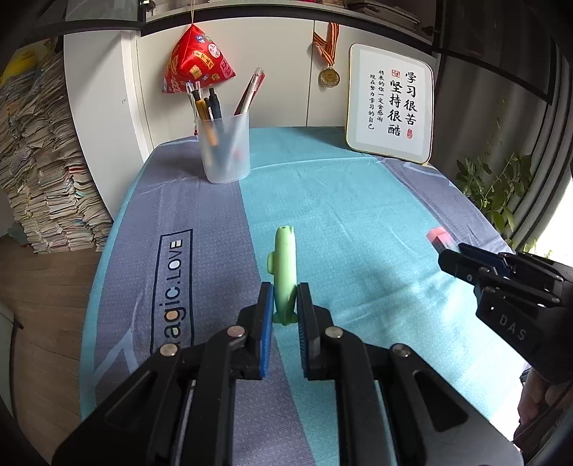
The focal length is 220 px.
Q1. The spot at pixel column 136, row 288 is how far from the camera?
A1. 16.7 cm

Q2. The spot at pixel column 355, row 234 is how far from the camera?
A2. 23.2 cm

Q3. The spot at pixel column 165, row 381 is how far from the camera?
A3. 4.9 cm

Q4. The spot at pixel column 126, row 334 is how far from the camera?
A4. 13.3 cm

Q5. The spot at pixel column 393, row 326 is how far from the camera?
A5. 15.7 cm

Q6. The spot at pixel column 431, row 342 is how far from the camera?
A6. 14.4 cm

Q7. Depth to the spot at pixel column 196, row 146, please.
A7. 37.5 cm

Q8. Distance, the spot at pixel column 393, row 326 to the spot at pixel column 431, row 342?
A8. 4.2 cm

